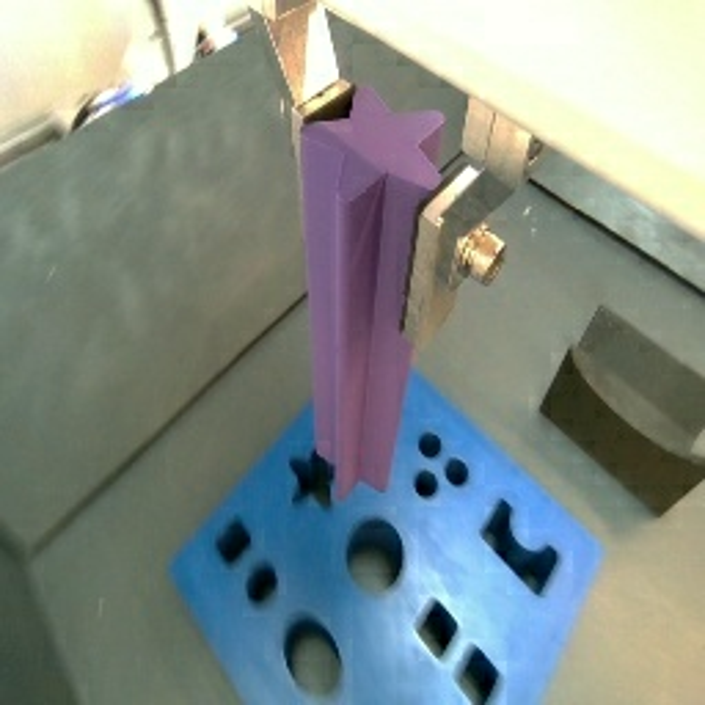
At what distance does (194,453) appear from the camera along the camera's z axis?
0.41 meters

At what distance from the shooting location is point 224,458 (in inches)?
16.04

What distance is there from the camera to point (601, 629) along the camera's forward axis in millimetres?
334

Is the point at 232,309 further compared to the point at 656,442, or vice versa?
the point at 232,309

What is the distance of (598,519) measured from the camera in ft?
1.23

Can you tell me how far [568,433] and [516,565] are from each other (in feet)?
0.42

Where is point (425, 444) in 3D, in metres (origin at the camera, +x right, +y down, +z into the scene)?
(0.070, 0.057, 0.370)

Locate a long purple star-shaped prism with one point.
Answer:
(353, 304)

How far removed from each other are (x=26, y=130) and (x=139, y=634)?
0.78 metres

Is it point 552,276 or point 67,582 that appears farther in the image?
point 552,276

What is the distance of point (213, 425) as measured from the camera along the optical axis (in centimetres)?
42.3

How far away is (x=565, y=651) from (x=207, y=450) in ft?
1.08

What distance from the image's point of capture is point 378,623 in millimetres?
296

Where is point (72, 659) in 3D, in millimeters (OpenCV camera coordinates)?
(-211, 177, 332)

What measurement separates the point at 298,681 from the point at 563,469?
27.0 centimetres

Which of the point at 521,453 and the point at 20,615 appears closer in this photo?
the point at 20,615

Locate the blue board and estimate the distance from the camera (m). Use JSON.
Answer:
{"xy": [458, 538], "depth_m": 0.322}

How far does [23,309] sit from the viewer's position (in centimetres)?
36.4

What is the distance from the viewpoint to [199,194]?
0.43 metres
